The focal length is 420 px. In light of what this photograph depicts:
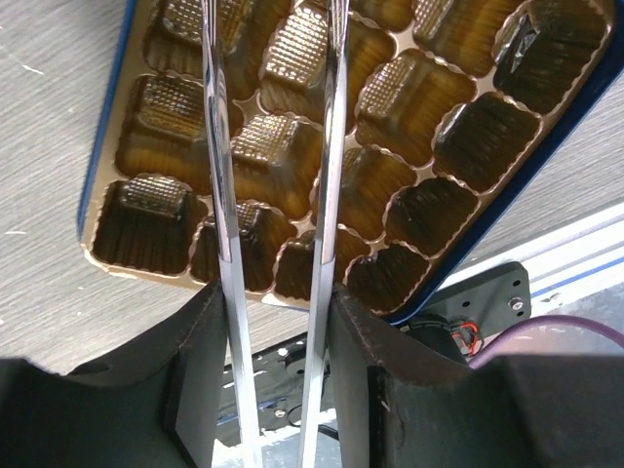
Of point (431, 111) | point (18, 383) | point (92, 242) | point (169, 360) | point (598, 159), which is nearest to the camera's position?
point (18, 383)

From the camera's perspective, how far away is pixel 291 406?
14.79 inches

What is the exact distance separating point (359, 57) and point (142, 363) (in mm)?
139

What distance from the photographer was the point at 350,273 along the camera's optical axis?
9.63 inches

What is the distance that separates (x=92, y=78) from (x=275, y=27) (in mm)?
96

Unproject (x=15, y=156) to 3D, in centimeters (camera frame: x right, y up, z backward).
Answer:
(-15.0, 3.9, -20.2)

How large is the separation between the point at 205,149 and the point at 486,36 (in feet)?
0.432

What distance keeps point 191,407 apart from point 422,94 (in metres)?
0.178

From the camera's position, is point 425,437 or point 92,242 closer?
point 425,437

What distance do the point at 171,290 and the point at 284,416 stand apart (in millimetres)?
183

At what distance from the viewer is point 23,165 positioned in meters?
0.205

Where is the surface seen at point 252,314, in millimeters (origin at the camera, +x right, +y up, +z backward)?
(-44, -59, -304)

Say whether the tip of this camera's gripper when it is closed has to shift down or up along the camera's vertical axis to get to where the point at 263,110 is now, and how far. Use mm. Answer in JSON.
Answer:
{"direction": "up", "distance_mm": 67}

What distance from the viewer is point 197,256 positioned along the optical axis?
19.5cm

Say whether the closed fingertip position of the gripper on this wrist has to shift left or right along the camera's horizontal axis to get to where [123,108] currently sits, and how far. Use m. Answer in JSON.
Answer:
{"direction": "left", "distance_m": 0.054}

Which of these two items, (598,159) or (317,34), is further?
(598,159)

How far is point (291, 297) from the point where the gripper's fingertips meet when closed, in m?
0.069

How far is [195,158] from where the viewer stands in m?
0.198

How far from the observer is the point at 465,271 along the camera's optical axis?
32.6 cm

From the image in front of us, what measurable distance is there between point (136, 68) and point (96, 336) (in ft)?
0.707

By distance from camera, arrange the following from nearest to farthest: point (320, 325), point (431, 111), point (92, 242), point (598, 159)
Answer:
1. point (320, 325)
2. point (92, 242)
3. point (431, 111)
4. point (598, 159)

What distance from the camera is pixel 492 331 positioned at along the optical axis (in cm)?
36.2

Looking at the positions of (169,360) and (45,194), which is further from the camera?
(45,194)

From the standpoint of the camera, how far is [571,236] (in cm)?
32.3

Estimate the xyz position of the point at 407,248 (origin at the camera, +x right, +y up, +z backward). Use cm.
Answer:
(5.2, -0.8, -23.7)

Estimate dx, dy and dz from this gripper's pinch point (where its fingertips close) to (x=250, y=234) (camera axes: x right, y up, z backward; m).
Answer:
(-0.021, 0.020, -0.081)

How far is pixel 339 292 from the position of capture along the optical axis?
12.8 centimetres
